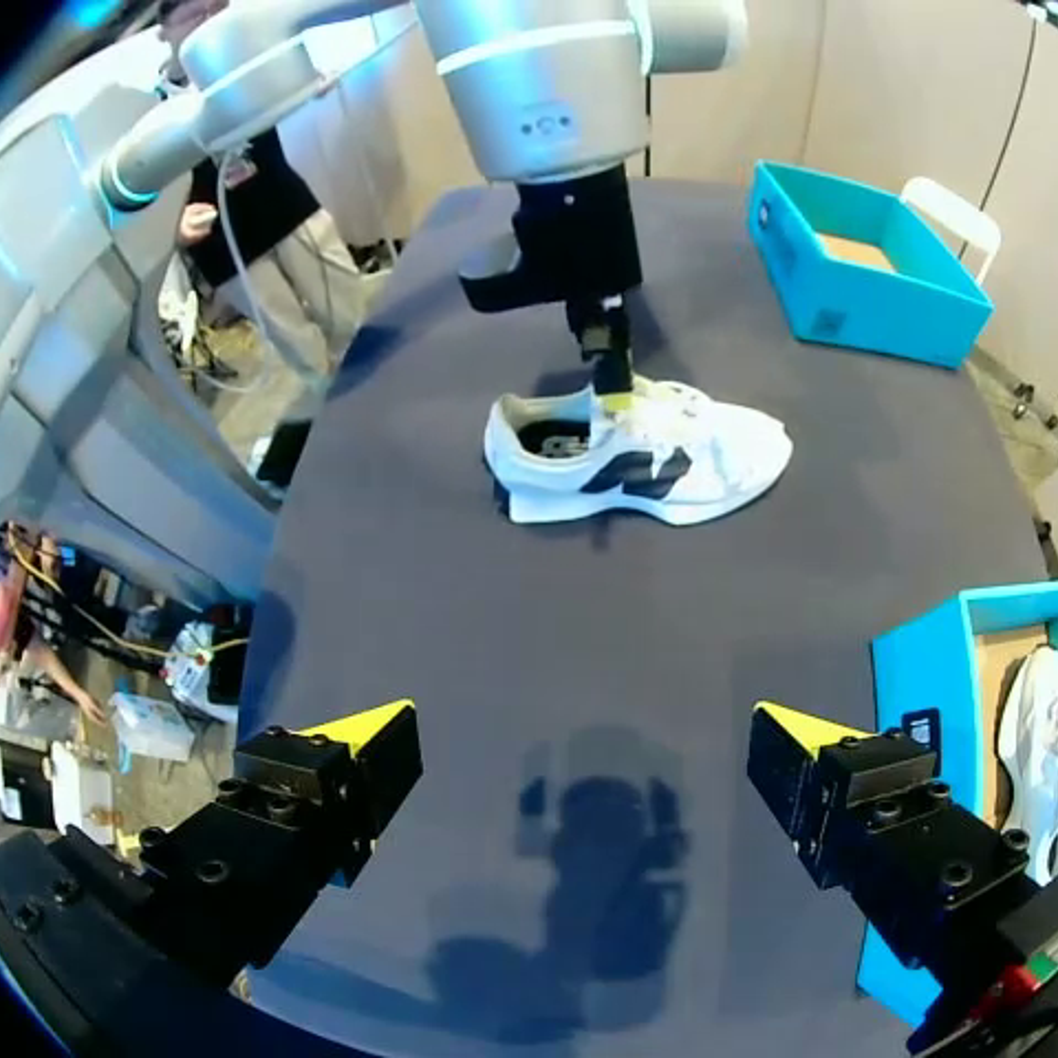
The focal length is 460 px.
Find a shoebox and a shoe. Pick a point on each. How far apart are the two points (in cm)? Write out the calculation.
Shoebox: pixel (867, 276), depth ≈ 42.6 cm
Shoe: pixel (684, 457), depth ≈ 39.2 cm
Difference across the image ≈ 36.4 cm
Depth difference = 42.6 − 39.2 = 3.4 cm
Distance = √(difference across the image² + depth difference²) = √(36.4² + 3.4²) = 36.6 cm
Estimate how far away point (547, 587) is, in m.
0.420
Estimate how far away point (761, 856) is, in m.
0.308
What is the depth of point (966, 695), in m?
0.228
